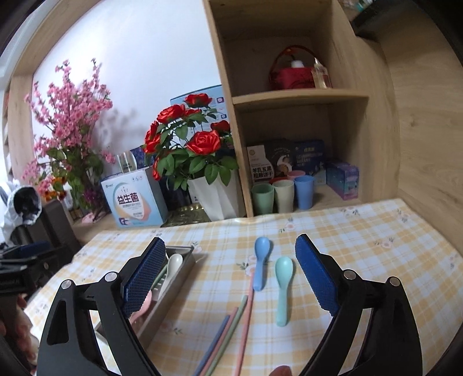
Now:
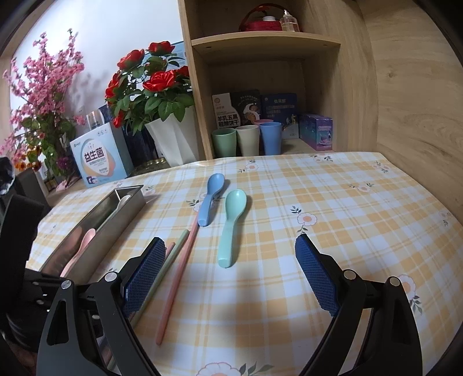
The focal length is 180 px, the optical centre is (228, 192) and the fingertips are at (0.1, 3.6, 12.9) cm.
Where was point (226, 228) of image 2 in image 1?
[281, 296]
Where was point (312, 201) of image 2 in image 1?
[345, 263]
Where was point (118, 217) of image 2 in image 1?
[176, 281]
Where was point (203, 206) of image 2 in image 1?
[256, 273]
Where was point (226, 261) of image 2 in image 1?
[283, 322]
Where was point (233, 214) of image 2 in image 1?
[284, 282]
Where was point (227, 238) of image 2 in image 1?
[282, 304]
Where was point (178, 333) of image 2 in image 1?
out of view
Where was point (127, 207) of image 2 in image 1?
[182, 270]
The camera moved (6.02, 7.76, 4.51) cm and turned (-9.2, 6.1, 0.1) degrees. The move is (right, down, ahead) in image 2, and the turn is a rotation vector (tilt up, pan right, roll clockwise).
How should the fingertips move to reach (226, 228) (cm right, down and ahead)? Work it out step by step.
Match in image 1: (281, 296)
Lens distortion: too large to triangulate
Depth ≈ 23.0 cm
Right of the camera = (x - centre x) × depth / focal length = (226 - 228) × 23.0 / 180 = -0.3 cm
Down from the camera = (y - centre y) × depth / focal length = (228 - 192) × 23.0 / 180 = 4.6 cm
From the fingertips = (right, down, depth) - fingertips = (-0.3, 4.6, 23.0) - (0.1, 3.6, 12.9) = (-0.4, 1.0, 10.1) cm
Would the fingertips close on that exact spot? no
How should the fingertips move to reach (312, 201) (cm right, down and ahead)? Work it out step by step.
Match in image 1: (345, 263)
Lens distortion: too large to triangulate
Depth ≈ 27.8 cm
Right of the camera ≈ 14.1 cm
Down from the camera ≈ 1.6 cm
From the fingertips = (right, down, depth) - fingertips = (14.1, 1.6, 27.8) - (0.1, 3.6, 12.9) = (14.0, -2.0, 14.9) cm
Would the fingertips close on that exact spot? no
